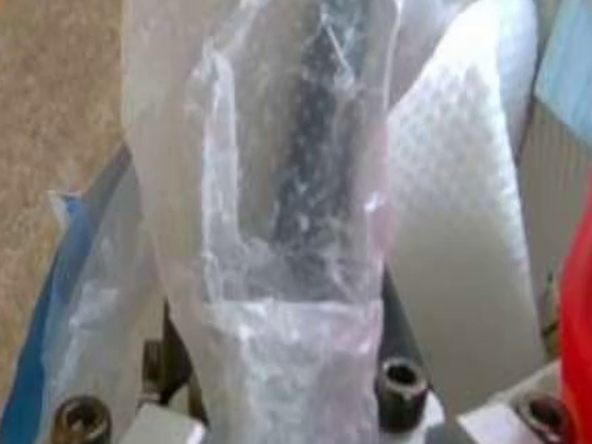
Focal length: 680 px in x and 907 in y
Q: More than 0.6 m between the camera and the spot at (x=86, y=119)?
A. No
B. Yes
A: A
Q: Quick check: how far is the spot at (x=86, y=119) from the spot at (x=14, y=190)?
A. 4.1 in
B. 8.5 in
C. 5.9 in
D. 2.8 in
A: D
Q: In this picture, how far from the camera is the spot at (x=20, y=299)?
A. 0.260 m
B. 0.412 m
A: B
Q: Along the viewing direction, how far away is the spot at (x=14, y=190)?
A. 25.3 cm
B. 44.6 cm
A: B
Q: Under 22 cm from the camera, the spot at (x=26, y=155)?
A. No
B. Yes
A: A
